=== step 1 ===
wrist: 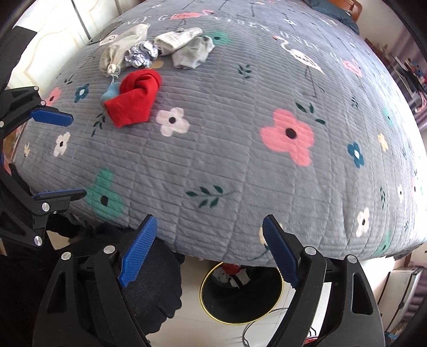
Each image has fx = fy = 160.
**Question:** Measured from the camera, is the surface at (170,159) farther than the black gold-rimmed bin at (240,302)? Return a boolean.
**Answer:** False

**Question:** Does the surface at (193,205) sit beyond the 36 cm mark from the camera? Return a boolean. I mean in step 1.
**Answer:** False

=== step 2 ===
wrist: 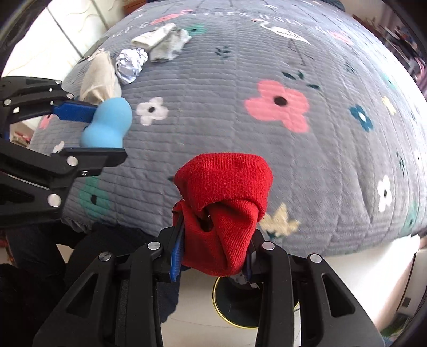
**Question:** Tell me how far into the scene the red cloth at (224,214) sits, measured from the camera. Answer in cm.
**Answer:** The range from the camera to the red cloth at (224,214) is 7.9 cm.

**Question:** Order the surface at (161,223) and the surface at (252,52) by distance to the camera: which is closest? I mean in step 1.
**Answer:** In the comparison between the surface at (161,223) and the surface at (252,52), the closer to the camera is the surface at (161,223).

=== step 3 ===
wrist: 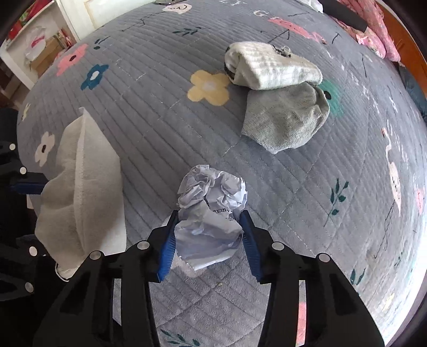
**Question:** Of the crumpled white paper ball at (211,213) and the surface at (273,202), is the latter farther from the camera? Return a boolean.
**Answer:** True

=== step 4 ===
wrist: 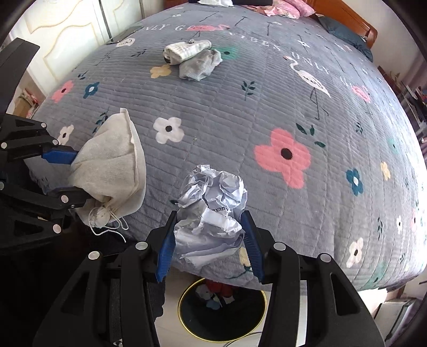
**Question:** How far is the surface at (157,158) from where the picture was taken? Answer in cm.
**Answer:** The surface at (157,158) lies at roughly 22.0 cm from the camera.

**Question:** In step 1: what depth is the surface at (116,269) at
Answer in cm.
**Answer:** The camera is separated from the surface at (116,269) by 6.1 cm.

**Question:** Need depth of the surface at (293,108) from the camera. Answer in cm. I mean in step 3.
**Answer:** The distance between the lens and the surface at (293,108) is 11.7 cm.

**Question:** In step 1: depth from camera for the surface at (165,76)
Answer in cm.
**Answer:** The image puts the surface at (165,76) at a depth of 24.9 cm.

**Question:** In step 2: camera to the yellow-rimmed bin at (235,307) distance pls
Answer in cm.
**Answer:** Measured from the camera, the yellow-rimmed bin at (235,307) is 38.9 cm away.

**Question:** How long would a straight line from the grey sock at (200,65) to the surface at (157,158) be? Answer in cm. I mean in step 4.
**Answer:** The real-world distance between the grey sock at (200,65) and the surface at (157,158) is approximately 17.9 cm.

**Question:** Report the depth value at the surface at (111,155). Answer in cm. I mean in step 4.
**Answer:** The surface at (111,155) has a depth from the camera of 13.5 cm.

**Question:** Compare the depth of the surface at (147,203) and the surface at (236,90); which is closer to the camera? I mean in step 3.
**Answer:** Of the two, the surface at (147,203) and the surface at (236,90), the one nearest the camera is the surface at (147,203).

